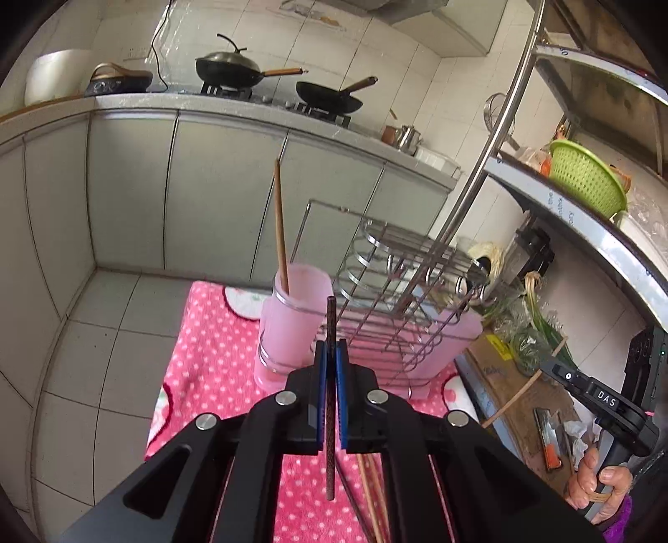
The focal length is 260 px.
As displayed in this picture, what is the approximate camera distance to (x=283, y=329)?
0.845 feet

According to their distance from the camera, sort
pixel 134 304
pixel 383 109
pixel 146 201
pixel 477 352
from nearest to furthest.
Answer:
pixel 477 352
pixel 146 201
pixel 134 304
pixel 383 109

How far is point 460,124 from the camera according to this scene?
3.291ft

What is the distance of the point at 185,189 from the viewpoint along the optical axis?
0.782 meters

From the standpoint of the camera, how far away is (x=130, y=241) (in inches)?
32.26

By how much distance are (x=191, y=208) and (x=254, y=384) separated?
78.3 centimetres

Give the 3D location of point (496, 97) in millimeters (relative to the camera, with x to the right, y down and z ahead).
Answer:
(423, -476, 429)

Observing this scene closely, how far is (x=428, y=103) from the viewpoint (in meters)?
1.207

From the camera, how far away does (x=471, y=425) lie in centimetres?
6.3

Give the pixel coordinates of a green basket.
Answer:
(585,184)

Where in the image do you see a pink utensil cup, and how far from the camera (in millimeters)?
(292,322), 249 millimeters

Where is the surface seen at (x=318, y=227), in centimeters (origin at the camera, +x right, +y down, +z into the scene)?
(-5.6, -22.9, 104.9)

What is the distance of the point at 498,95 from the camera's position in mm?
424

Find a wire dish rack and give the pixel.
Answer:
[401,267]

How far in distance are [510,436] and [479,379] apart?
0.149 meters

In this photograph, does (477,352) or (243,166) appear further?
(243,166)

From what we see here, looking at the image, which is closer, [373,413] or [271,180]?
[373,413]

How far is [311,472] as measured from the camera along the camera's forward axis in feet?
0.811

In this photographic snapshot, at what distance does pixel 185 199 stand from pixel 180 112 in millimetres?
330

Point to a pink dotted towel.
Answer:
(209, 334)

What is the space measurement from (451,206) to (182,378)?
3.972 ft

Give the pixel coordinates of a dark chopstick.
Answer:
(331,318)
